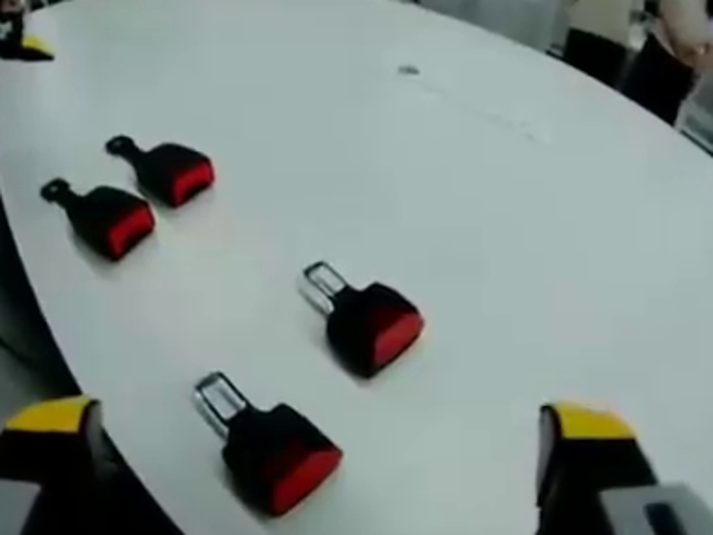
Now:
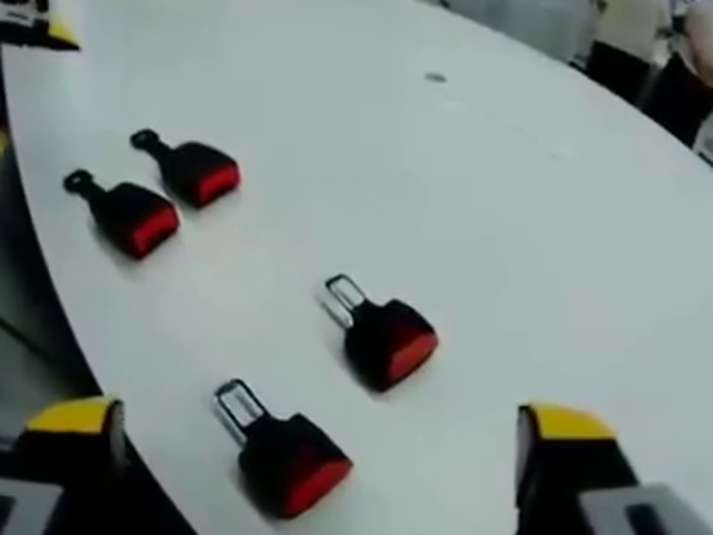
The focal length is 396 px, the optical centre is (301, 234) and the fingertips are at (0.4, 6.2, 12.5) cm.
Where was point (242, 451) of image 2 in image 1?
[225, 445]
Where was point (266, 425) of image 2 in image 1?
[249, 417]
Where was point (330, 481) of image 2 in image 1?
[320, 473]
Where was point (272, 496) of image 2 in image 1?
[259, 491]
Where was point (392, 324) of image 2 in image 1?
[374, 308]
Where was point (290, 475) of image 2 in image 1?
[277, 468]
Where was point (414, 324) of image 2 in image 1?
[397, 306]
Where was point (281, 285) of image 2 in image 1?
[260, 277]
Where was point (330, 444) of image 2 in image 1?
[317, 434]
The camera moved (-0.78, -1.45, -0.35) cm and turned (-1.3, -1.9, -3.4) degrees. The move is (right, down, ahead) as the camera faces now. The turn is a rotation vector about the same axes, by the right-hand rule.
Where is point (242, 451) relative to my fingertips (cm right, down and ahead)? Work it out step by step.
In image 1: (225, 445)
Lens distortion: too large to triangulate
Depth by eye ≈ 19.5 cm
Right of the camera ≈ -3.3 cm
Down from the camera ≈ 12.1 cm
From the fingertips = (right, down, depth) − fingertips = (-3.3, 12.1, 19.5) − (0.4, 6.2, 12.5) = (-3.7, 5.9, 7.0) cm
Between the fingers? no
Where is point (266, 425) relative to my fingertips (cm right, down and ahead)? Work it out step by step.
In image 1: (249, 417)
Lens distortion: too large to triangulate
Depth by eye ≈ 20.4 cm
Right of the camera ≈ -2.0 cm
Down from the camera ≈ 10.8 cm
From the fingertips = (right, down, depth) − fingertips = (-2.0, 10.8, 20.4) − (0.4, 6.2, 12.5) = (-2.4, 4.6, 7.9) cm
Between the fingers? no
